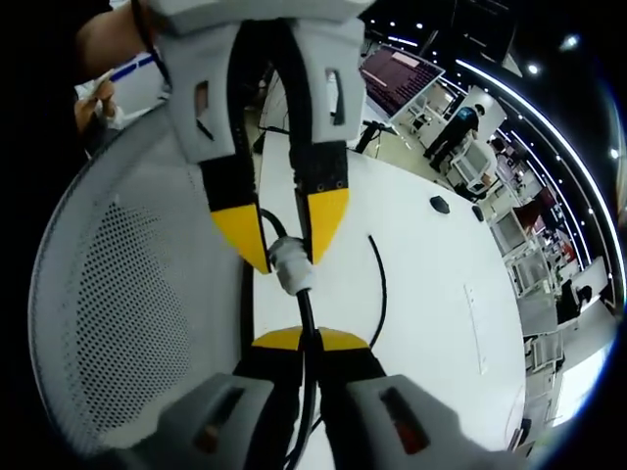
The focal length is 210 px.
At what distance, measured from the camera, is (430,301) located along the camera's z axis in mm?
398

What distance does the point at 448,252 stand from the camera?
527 mm

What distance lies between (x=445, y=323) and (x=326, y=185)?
47.6 centimetres

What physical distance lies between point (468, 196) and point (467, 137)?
3.446ft

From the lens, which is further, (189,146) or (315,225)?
(315,225)

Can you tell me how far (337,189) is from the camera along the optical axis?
0.09m

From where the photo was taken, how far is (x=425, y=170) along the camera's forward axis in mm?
2757

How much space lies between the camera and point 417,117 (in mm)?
3381

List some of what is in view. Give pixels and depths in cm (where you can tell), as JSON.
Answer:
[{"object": "gland", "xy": [292, 272], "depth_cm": 10.3}, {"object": "cable", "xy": [383, 283]}]

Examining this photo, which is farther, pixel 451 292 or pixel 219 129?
pixel 451 292

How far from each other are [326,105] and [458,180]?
3469mm

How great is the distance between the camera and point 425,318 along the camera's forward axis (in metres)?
0.37

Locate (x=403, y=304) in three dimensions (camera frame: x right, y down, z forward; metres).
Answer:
(0.180, 0.133, 0.368)

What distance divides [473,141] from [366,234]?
2.66m

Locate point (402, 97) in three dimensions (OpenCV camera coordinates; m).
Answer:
(0.242, -0.380, 0.428)

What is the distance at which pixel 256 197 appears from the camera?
8.5 cm

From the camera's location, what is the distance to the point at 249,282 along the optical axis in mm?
306

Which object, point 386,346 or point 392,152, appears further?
point 392,152
